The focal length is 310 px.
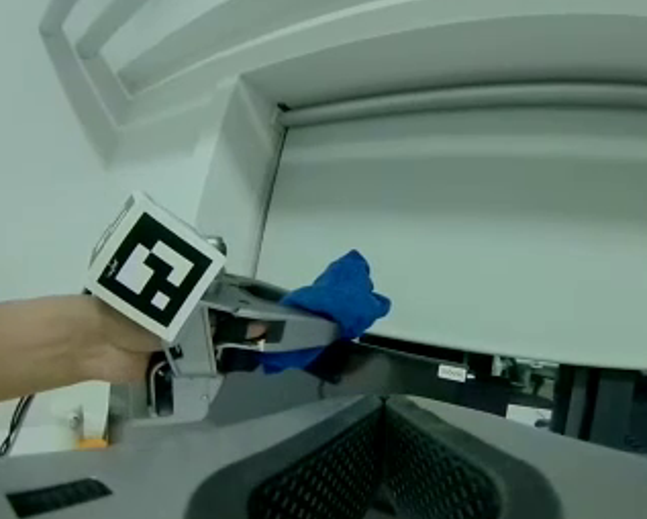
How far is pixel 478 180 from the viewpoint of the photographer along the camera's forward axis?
617mm

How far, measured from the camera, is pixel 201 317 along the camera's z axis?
206 millimetres

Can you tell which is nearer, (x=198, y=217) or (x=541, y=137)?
(x=541, y=137)

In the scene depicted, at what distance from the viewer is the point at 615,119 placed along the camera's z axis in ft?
1.50

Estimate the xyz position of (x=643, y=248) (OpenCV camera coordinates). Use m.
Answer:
(0.616, -0.017, 0.405)

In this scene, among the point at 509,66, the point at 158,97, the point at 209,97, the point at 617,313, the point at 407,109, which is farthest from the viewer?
the point at 158,97

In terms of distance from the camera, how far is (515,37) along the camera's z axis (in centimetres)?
46.0

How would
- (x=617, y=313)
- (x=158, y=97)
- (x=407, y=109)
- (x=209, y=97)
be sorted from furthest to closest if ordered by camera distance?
(x=158, y=97) → (x=209, y=97) → (x=407, y=109) → (x=617, y=313)

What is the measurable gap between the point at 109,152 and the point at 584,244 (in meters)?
1.77

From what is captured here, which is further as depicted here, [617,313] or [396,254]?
[396,254]

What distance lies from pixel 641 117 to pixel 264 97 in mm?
1029

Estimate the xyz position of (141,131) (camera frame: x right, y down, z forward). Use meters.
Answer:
(-0.755, -0.504, 1.158)

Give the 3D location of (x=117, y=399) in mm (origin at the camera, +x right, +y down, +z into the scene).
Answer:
(-413, 271, 549)

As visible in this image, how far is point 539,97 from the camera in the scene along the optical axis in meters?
0.54

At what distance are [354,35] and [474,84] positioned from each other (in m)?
0.32

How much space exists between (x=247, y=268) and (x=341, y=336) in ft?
2.31

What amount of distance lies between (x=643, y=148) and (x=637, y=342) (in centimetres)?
41.9

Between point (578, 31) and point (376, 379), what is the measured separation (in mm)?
705

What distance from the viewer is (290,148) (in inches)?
37.23

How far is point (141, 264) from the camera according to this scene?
17.7 centimetres

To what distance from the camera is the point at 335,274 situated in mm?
264

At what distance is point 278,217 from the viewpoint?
0.92m

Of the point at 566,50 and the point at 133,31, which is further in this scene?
the point at 133,31
